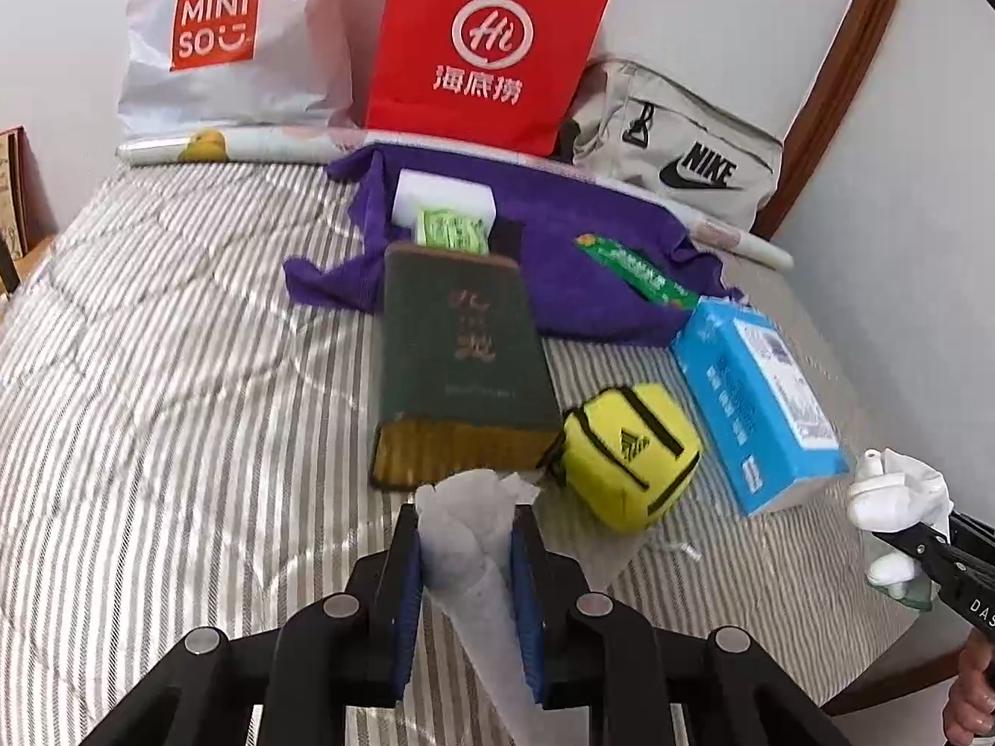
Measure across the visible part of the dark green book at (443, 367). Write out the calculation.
True size: about 7.5 cm
Edge pixels: (380, 363), (551, 375)
Apparent size = sqrt((551 - 380)^2 + (375 - 363)^2) = 171 px
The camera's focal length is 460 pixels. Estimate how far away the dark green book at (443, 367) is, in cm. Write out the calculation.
Depth = focal length * true size / apparent size = 460 * 7.5 / 171 = 20.2 cm
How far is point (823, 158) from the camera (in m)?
0.55
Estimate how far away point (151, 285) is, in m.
0.26
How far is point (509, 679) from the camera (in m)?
0.10
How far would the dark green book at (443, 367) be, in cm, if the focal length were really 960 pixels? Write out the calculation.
Depth = focal length * true size / apparent size = 960 * 7.5 / 171 = 42.1 cm
